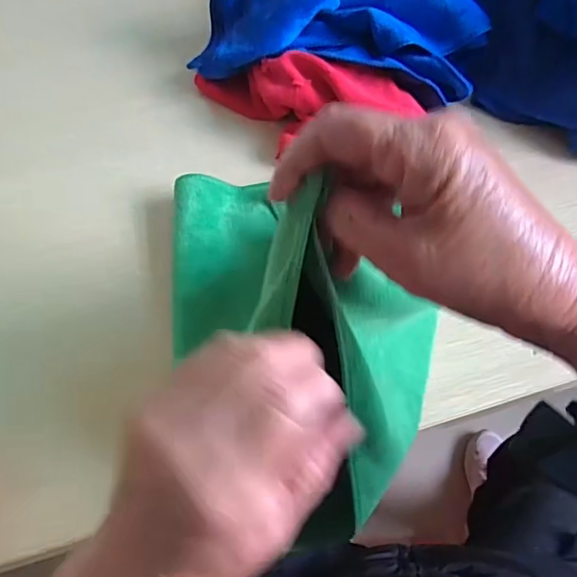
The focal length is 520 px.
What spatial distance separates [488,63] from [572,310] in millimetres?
433

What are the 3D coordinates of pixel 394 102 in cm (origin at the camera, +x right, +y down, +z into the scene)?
(9.9, -17.1, 48.7)

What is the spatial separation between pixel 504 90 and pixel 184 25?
17.81 inches

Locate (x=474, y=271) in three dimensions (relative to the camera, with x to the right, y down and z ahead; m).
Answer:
(0.065, -0.006, 0.177)

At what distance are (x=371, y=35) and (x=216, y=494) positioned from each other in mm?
472

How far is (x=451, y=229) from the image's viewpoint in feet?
0.578

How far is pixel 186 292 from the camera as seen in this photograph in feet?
1.457

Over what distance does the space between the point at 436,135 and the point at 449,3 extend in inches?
16.03

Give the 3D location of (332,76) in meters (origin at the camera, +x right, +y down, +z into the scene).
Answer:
(0.040, -0.190, 0.479)

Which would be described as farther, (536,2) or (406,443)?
(536,2)

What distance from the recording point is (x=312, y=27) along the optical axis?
53.1cm

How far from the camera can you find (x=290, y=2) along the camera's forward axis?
50.7 cm

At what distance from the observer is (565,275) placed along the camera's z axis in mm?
176

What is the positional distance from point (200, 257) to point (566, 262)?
0.327 metres

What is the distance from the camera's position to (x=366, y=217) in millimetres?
197

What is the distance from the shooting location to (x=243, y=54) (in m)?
0.528

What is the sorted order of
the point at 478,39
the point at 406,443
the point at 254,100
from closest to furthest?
the point at 406,443
the point at 478,39
the point at 254,100

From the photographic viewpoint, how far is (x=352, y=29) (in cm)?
51.7

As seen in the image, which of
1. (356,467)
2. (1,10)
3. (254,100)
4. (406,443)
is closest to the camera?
(356,467)

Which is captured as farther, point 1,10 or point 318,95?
point 1,10

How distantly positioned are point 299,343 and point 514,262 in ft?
0.281

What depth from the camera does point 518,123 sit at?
517 millimetres

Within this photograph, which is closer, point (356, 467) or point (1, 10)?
point (356, 467)
